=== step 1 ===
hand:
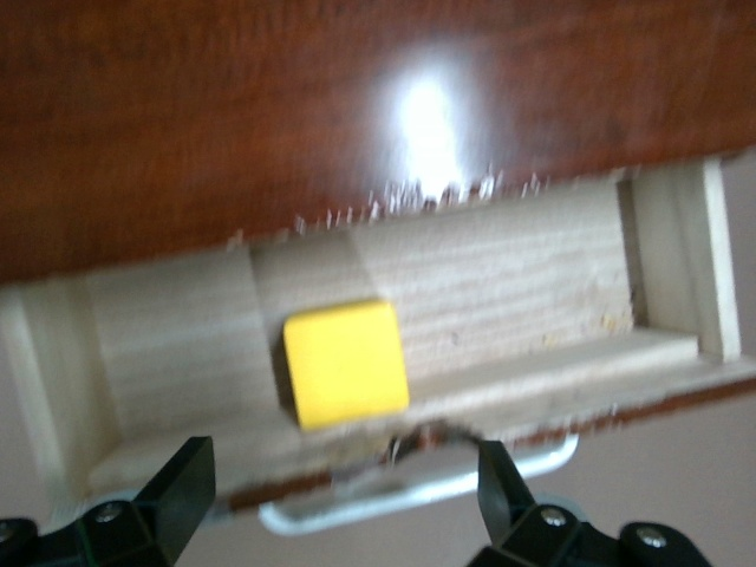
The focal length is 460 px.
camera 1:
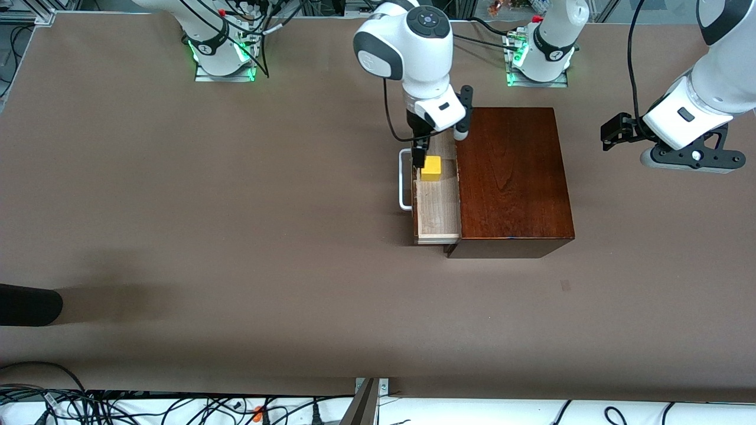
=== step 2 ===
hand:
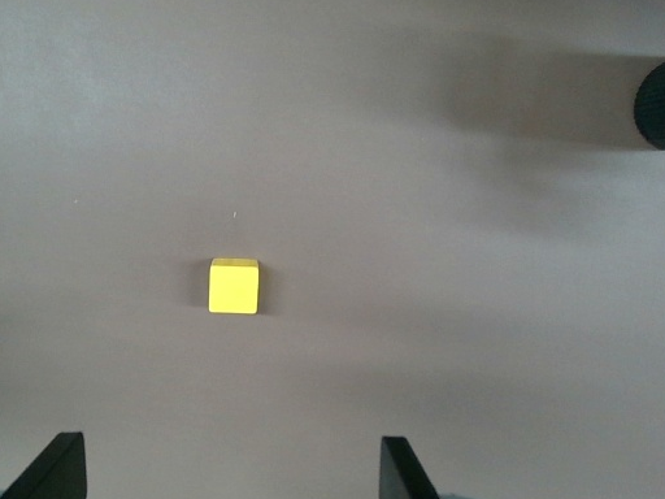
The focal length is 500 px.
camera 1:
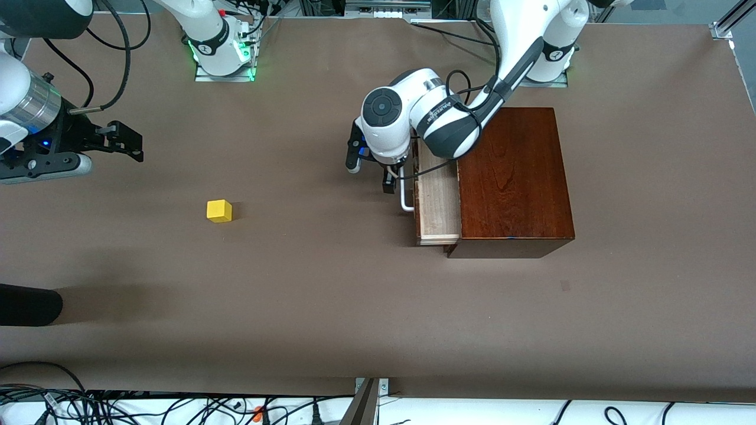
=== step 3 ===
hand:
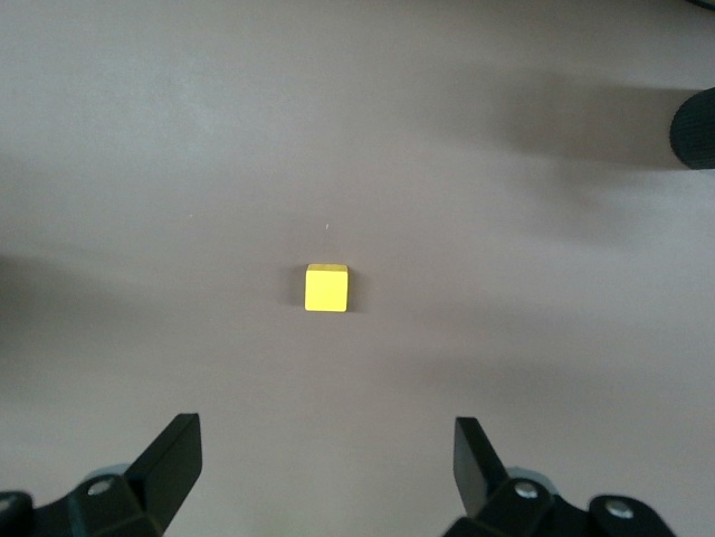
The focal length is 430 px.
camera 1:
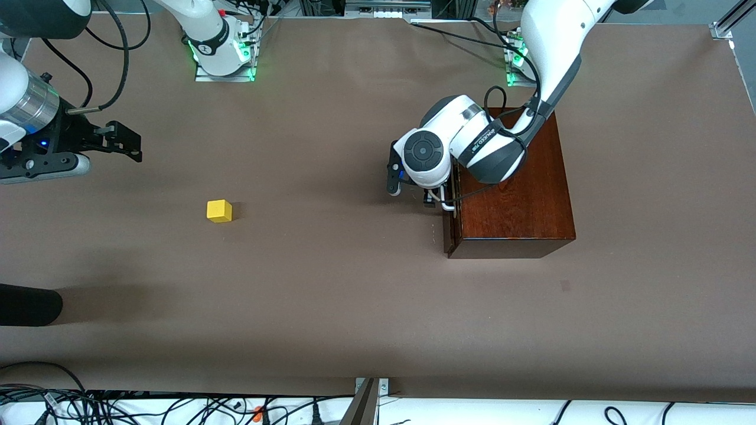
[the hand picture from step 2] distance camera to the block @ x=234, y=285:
20 in
